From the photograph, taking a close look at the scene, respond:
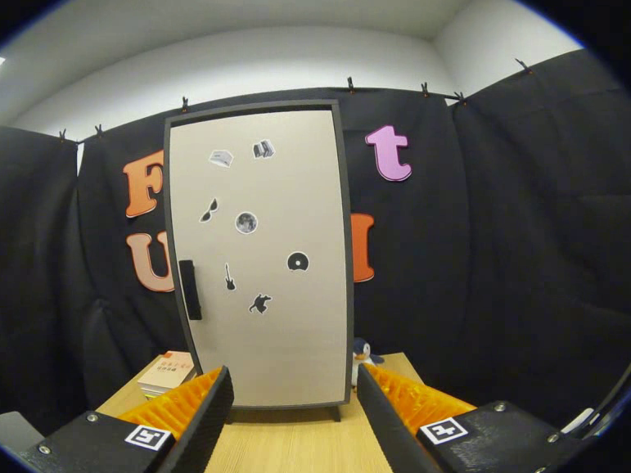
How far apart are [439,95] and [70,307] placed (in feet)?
7.044

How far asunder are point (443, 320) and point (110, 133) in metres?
1.974

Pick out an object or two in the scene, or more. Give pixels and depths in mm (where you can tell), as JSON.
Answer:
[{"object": "wooden table", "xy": [290, 461]}, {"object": "dark handle", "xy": [189, 289], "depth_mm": 505}, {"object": "small penguin toy", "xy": [363, 354]}, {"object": "shoe cabinet", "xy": [259, 253], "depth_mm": 528}]

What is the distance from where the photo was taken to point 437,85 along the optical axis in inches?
44.66

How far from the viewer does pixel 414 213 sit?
1105 millimetres

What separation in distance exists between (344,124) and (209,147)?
763 millimetres

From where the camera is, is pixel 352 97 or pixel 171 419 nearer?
pixel 171 419

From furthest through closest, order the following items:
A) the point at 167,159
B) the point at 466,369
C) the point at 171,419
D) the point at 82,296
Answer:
the point at 466,369 > the point at 82,296 > the point at 167,159 > the point at 171,419

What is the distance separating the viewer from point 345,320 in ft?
1.788

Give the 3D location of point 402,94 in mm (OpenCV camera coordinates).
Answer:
(435, -797, 1081)

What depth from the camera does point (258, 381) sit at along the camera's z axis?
55.2 centimetres

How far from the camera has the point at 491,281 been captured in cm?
99.7

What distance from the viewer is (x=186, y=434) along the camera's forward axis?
6.4cm

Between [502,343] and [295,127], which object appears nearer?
[295,127]

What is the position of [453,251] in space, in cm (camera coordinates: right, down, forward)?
(62.7, 6.4, 109.8)

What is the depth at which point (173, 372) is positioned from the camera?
0.657 metres

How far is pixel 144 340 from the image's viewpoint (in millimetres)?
1016

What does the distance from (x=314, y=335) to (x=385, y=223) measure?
706 mm
